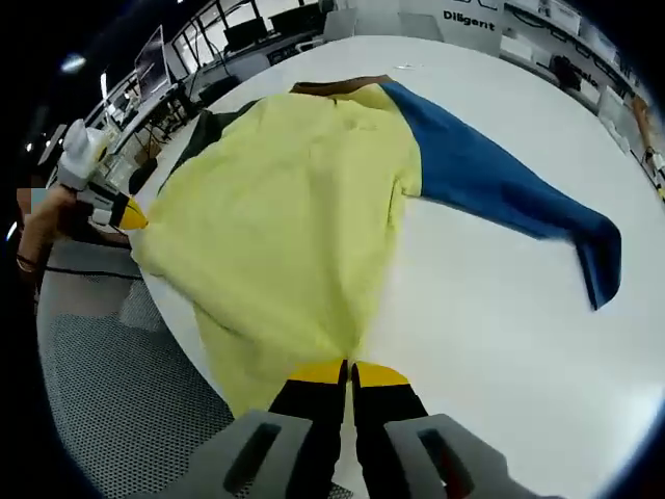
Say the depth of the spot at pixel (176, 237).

The spot at pixel (176, 237) sits 0.177 m from the camera.

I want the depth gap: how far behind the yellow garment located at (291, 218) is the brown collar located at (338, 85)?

From the camera, the brown collar located at (338, 85) is more distant than the yellow garment located at (291, 218) by 0.064 m.

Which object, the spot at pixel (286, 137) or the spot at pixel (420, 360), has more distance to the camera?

Measured from the camera, the farther of the spot at pixel (286, 137) and the spot at pixel (420, 360) is the spot at pixel (286, 137).

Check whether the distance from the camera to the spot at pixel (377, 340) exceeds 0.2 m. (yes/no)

No

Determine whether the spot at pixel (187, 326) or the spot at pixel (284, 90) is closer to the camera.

Between the spot at pixel (187, 326) and the spot at pixel (284, 90), the lens is nearest to the spot at pixel (187, 326).

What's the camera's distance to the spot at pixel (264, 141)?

The range from the camera to the spot at pixel (264, 141) is 0.227 m.

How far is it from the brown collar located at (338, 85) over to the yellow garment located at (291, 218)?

In the real scene, the brown collar located at (338, 85) and the yellow garment located at (291, 218) are separated by 0.216 m, point to point.

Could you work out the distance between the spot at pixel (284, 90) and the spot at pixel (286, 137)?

The distance from the spot at pixel (284, 90) to the spot at pixel (286, 137) is 0.228 m.

